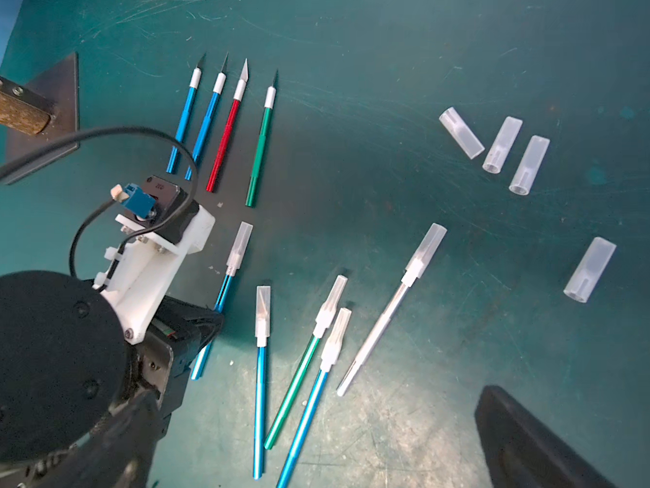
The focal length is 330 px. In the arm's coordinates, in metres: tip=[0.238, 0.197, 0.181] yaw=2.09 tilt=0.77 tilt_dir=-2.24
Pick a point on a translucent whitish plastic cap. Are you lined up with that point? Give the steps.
Translucent whitish plastic cap: pixel (594, 261)
Where the gripper would land if it went straight down: (389, 352)
Gap right in the picture ≈ 0.137 m
Gap up in the picture ≈ 0.059 m
Picture right, in the arm's axes = (cos(yaw), sin(yaw)) = (cos(2.09), sin(2.09)) = (-0.496, 0.868)
Picture up, in the arm's axes = (-sin(yaw), cos(yaw)) = (-0.868, -0.496)
Move = gap right × picture right + gap up × picture up = 0.137 × (-0.496, 0.868) + 0.059 × (-0.868, -0.496) = (-0.119, 0.090) m
Target = tip + move = (0.238, 0.197) + (-0.119, 0.090) = (0.119, 0.287) m
Length of the move = √((-0.119)² + 0.090²) = 0.149 m
Lined up (within 0.02 m)? 0.149 ≥ 0.02, so no
